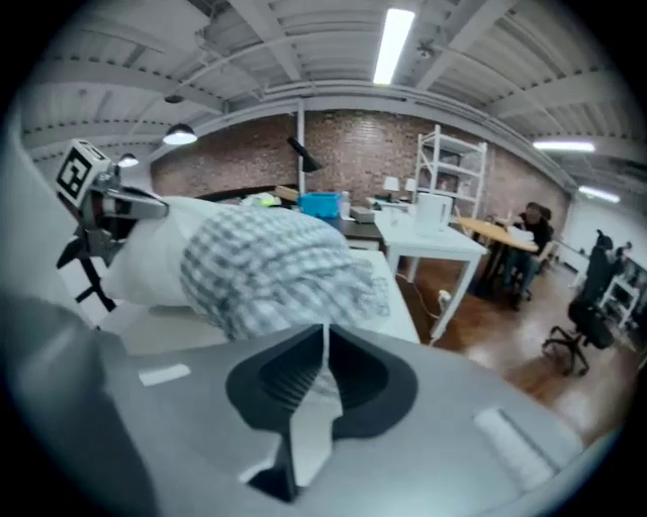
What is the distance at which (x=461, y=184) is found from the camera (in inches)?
71.13

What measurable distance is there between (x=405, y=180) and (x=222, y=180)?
12.914ft

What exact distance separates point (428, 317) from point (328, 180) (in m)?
2.619

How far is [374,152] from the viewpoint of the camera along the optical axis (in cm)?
237.8

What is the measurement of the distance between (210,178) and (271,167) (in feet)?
5.743

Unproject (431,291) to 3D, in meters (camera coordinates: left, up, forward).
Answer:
(-1.193, -0.455, 1.488)

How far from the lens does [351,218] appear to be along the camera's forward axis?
3.518ft

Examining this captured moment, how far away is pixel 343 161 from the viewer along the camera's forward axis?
2525mm

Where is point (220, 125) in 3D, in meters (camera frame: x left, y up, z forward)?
(2.329, 2.808, 2.428)

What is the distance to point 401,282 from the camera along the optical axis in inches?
64.95

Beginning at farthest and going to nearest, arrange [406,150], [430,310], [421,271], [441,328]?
[406,150], [421,271], [430,310], [441,328]

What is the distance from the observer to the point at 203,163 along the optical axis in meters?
2.884

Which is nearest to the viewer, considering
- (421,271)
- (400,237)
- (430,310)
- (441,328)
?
(400,237)

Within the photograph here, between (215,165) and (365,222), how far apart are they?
3895mm

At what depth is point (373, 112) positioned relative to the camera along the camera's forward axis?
2.077 metres

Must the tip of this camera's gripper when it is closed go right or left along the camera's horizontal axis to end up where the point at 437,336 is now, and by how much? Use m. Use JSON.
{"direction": "right", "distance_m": 0.885}

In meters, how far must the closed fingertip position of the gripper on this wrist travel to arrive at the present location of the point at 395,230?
0.856

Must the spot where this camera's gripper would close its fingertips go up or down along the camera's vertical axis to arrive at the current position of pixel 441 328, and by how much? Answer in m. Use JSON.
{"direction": "down", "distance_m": 0.525}

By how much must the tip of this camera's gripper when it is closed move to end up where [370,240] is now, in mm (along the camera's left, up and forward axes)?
(-243, 106, 668)

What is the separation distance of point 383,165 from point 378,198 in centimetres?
73.3

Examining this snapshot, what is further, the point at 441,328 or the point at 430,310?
the point at 430,310

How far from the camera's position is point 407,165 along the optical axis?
2350 millimetres

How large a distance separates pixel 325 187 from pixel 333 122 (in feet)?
3.993

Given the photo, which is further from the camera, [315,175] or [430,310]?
[315,175]

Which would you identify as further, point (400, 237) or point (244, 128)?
point (244, 128)

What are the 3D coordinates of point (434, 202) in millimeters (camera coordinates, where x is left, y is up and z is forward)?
(-566, 252, 675)

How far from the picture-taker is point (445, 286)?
60.66 inches
